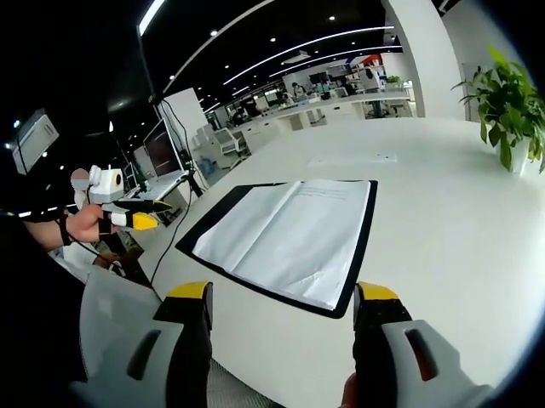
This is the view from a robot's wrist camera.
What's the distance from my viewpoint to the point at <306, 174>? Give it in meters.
Roughly 0.536 metres.
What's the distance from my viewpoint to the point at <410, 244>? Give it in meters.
Roughly 0.219 metres.
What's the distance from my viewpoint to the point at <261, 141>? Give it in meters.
Roughly 2.869 metres.
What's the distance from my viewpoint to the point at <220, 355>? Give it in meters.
Roughly 0.178 metres.
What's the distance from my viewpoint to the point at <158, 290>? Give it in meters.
Roughly 0.329 metres.
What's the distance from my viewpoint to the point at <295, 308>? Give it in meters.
Roughly 0.217 metres.
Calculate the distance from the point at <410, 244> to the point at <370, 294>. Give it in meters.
Roughly 0.205 metres.
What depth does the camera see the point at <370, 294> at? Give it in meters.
Roughly 0.081 metres.
